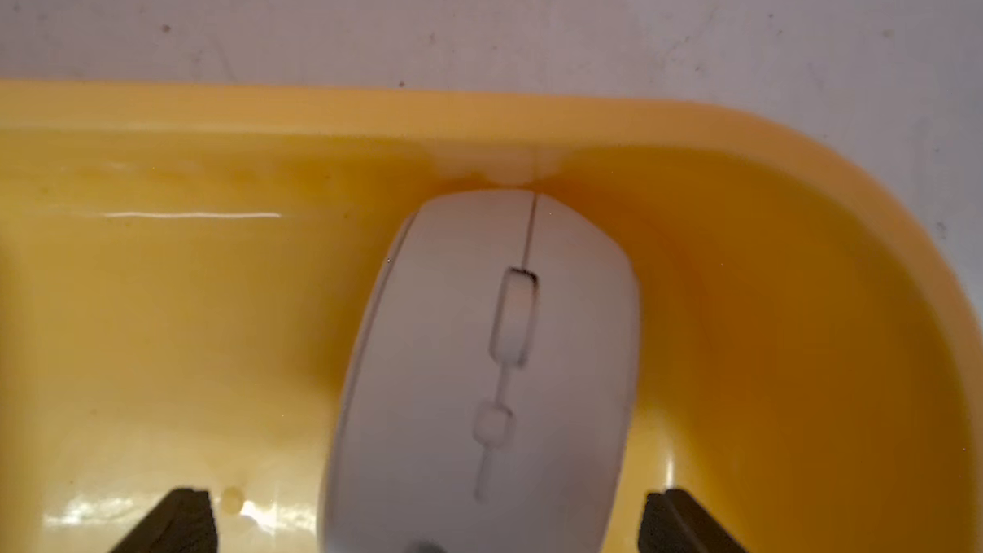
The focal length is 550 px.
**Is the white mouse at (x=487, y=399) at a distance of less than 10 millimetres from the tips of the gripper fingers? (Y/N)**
N

